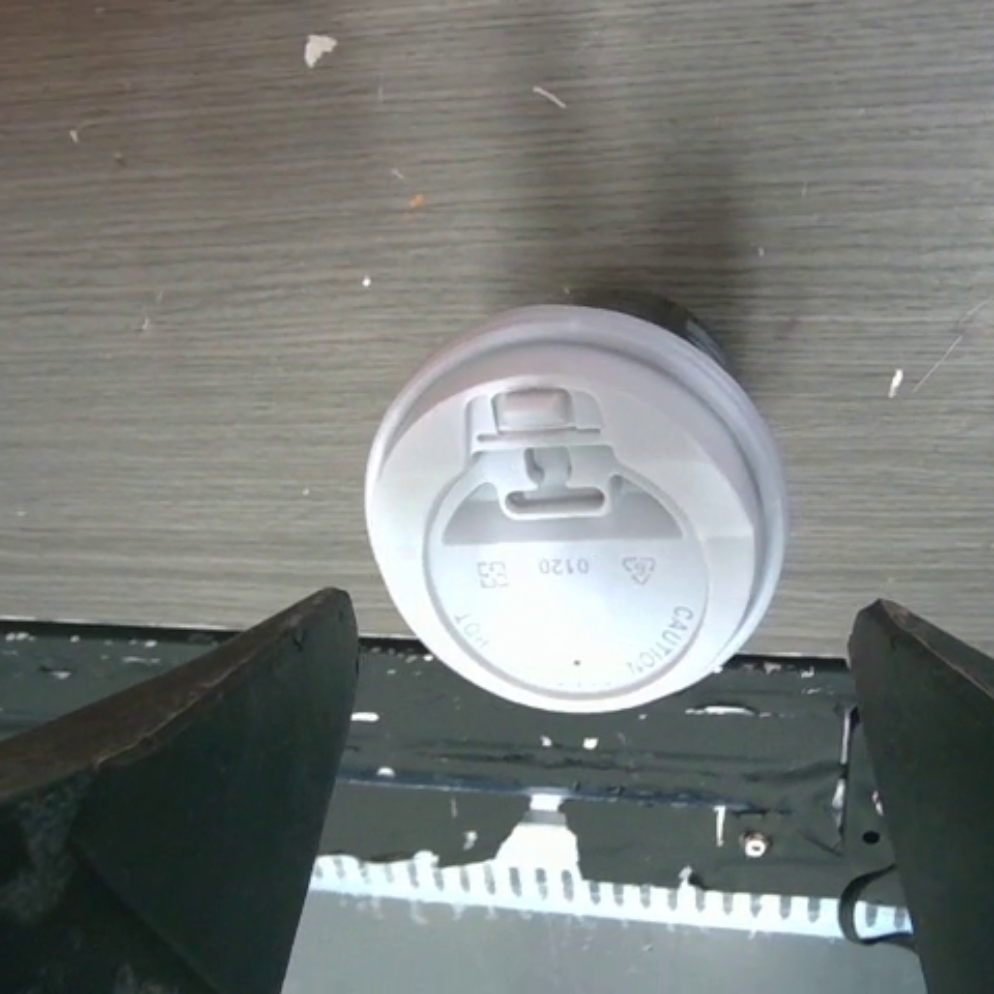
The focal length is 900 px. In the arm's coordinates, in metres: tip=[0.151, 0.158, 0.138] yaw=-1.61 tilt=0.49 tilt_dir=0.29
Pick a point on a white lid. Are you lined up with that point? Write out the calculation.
White lid: pixel (574, 487)
Where the gripper would land: (629, 543)
Error right in the picture ~ -0.011 m
Error up in the picture ~ 0.012 m
Picture right, in the arm's axes = (cos(yaw), sin(yaw)) = (cos(-1.61), sin(-1.61)) = (-0.039, -0.999)
Picture up, in the arm's axes = (-sin(yaw), cos(yaw)) = (0.999, -0.039)
Move = error right * picture right + error up * picture up = -0.011 * (-0.039, -0.999) + 0.012 * (0.999, -0.039) = (0.012, 0.011) m
Goal = tip + move = (0.151, 0.158) + (0.012, 0.011) = (0.163, 0.169) m
Length of the move = sqrt(0.012**2 + 0.011**2) = 0.016 m
Lined up (within 0.02 m)? 0.016 < 0.02, so yes
